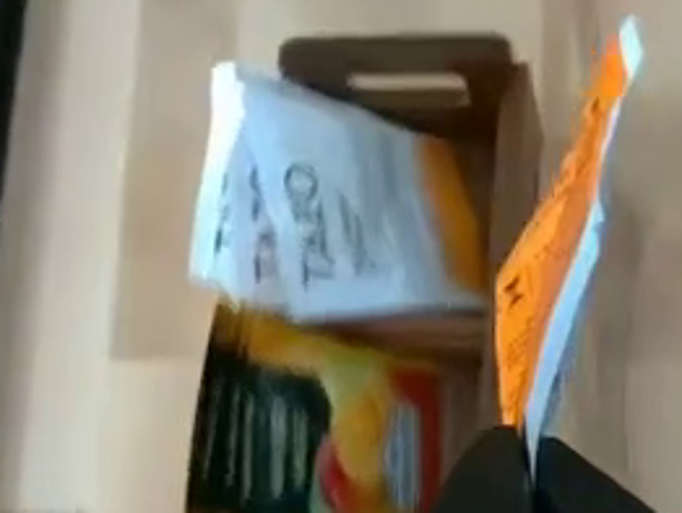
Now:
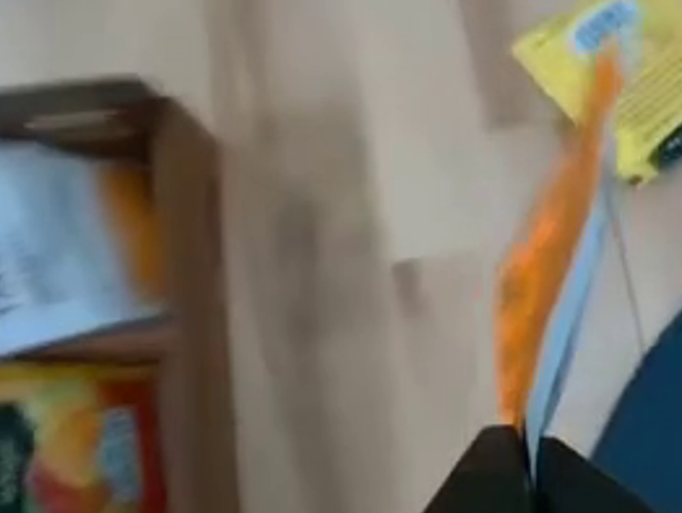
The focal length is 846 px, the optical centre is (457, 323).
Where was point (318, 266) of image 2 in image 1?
[638, 281]
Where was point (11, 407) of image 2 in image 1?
[313, 381]
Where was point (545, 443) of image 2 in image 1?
on the gripper
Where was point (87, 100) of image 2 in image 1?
[435, 55]
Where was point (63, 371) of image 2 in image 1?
[363, 352]
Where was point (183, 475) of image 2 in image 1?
hidden
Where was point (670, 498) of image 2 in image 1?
out of view
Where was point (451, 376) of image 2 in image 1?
out of view
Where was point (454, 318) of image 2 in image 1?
out of view
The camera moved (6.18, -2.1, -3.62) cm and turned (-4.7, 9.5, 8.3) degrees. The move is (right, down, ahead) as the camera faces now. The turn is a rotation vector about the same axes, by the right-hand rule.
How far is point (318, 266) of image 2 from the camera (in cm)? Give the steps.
Match in image 1: (638, 281)
Lens distortion: small
With the camera's turn undone = (638, 281) rotated by (4.7, -9.5, -8.3) degrees = (484, 197)
Shift in x = 484 − 318 = 166 px
Pixels from centre = 484 − 457 = 27 px
Depth = (focal length × move right − pixels from centre × move ahead) ÷ shift = (846 × 6.18 − 27 × (-3.62)) ÷ 166 = (5228.28 − (-97.74)) ÷ 166 = 5326.02 ÷ 166 = 32.1 cm
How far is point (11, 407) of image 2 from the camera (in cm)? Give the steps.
Match in image 1: (313, 381)
Lens distortion: small
With the camera's turn undone = (313, 381) rotated by (4.7, -9.5, -8.3) degrees = (170, 344)
Shift in x = 170 − 11 = 159 px
Pixels from centre = 170 − 457 = -287 px
Depth = (focal length × move right − pixels from centre × move ahead) ÷ shift = (846 × 6.18 − (-287) × (-3.62)) ÷ 159 = (5228.28 − 1038.94) ÷ 159 = 4189.34 ÷ 159 = 26.3 cm
